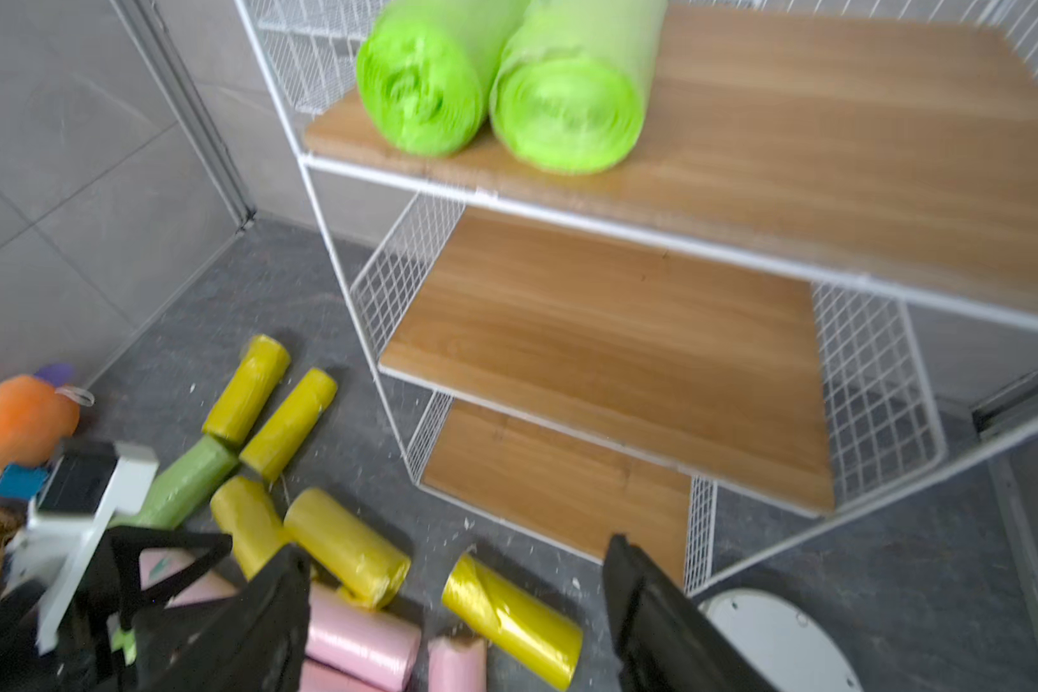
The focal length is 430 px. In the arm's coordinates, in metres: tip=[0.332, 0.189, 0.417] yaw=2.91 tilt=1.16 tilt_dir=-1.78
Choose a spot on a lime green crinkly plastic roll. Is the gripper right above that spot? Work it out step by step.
Lime green crinkly plastic roll: pixel (430, 52)
Spot straight below the gripper: (489, 671)
Offset right in the picture: about -0.011 m
Offset up in the picture: about 0.136 m
Picture right, in the arm's axes = (cos(yaw), sin(yaw)) = (cos(2.91), sin(2.91)) = (-0.973, 0.230)
Picture up, in the arm's axes = (-sin(yaw), cos(yaw)) = (-0.230, -0.973)
Move = offset right * picture right + offset up * picture up = -0.011 * (-0.973, 0.230) + 0.136 * (-0.230, -0.973) = (-0.021, -0.135) m
Goal = tip + move = (0.332, 0.189) + (-0.021, -0.135) = (0.311, 0.054) m
Distance to move = sqrt((-0.021)^2 + (-0.135)^2) = 0.137 m
Lined up (within 0.02 m)? 0.137 >= 0.02, so no
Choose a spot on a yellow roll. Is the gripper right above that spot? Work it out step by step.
Yellow roll: pixel (507, 615)
Spot straight below the gripper: (489, 671)
Offset right in the picture: about 0.018 m
Offset up in the picture: about 0.036 m
Picture right, in the arm's axes = (cos(yaw), sin(yaw)) = (cos(2.91), sin(2.91)) = (-0.973, 0.230)
Picture up, in the arm's axes = (-sin(yaw), cos(yaw)) = (-0.230, -0.973)
Move = offset right * picture right + offset up * picture up = 0.018 * (-0.973, 0.230) + 0.036 * (-0.230, -0.973) = (-0.026, -0.031) m
Goal = tip + move = (0.332, 0.189) + (-0.026, -0.031) = (0.306, 0.158) m
Distance to move = sqrt((-0.026)^2 + (-0.031)^2) = 0.040 m
Lined up (within 0.02 m)? 0.040 >= 0.02, so no
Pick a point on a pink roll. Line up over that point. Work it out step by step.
Pink roll: pixel (456, 658)
Spot straight below the gripper: (489, 671)
Offset right in the picture: about -0.028 m
Offset up in the picture: about 0.007 m
Picture right, in the arm's axes = (cos(yaw), sin(yaw)) = (cos(2.91), sin(2.91)) = (-0.973, 0.230)
Picture up, in the arm's axes = (-sin(yaw), cos(yaw)) = (-0.230, -0.973)
Move = offset right * picture right + offset up * picture up = -0.028 * (-0.973, 0.230) + 0.007 * (-0.230, -0.973) = (0.026, -0.013) m
Goal = tip + move = (0.332, 0.189) + (0.026, -0.013) = (0.358, 0.176) m
Distance to move = sqrt(0.026^2 + (-0.013)^2) = 0.029 m
Lined up before the move (within 0.02 m)? 0.029 >= 0.02, so no
